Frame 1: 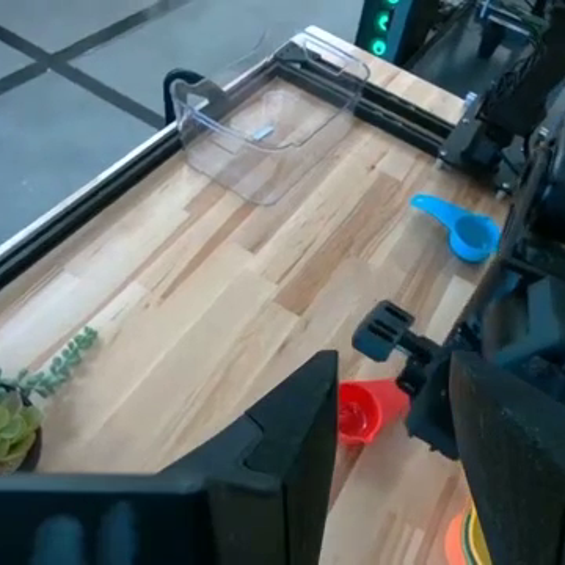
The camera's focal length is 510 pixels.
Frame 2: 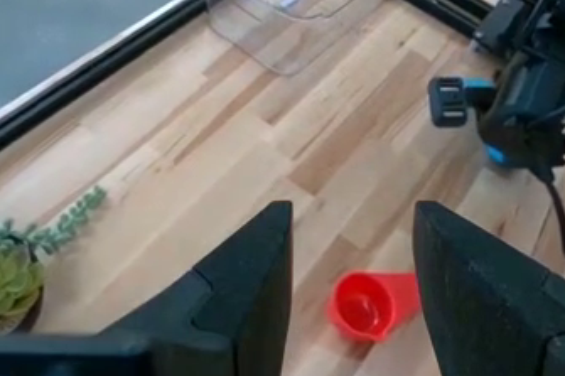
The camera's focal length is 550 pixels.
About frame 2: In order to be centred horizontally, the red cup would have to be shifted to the left.
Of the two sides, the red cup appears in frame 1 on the right.
